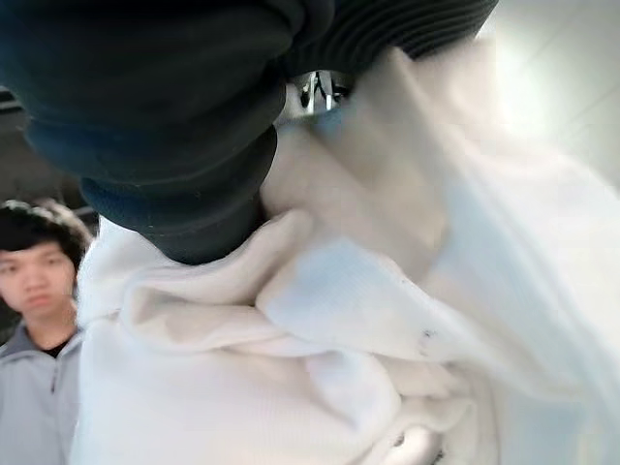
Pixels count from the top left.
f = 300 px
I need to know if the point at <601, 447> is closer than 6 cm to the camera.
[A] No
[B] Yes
[A] No
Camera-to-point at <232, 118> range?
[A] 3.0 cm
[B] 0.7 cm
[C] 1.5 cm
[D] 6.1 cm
[D] 6.1 cm
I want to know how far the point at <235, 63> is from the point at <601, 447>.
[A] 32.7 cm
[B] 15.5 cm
[B] 15.5 cm
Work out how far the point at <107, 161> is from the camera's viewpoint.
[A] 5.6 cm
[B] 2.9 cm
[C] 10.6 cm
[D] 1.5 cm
[A] 5.6 cm
